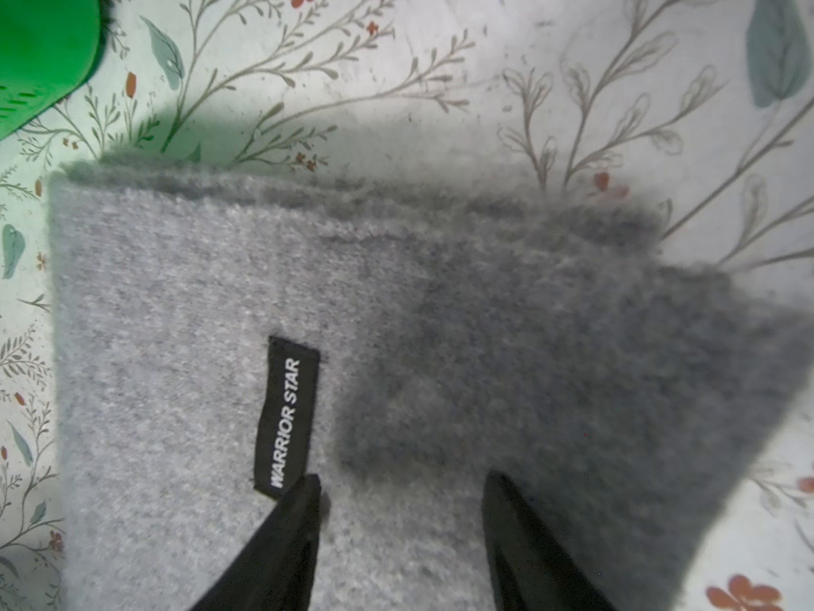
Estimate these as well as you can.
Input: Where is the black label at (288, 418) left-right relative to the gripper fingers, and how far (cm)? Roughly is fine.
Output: Left 4cm.
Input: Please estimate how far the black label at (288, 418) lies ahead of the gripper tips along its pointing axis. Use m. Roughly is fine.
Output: Approximately 0.02m.
